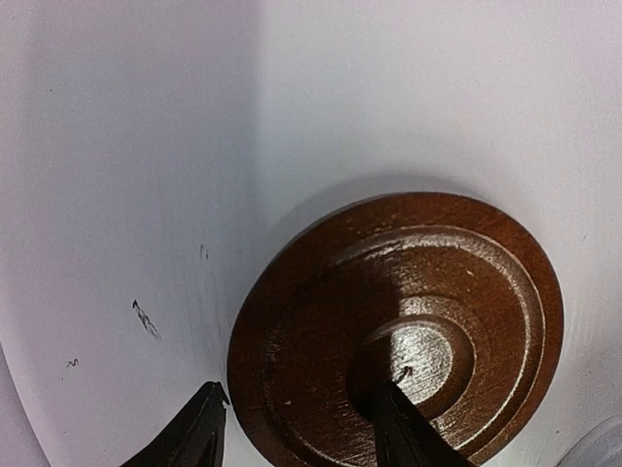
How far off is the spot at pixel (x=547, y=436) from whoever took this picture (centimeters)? 9.8 centimeters
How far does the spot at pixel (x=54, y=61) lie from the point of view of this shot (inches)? 3.5 inches
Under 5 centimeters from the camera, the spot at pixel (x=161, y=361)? no
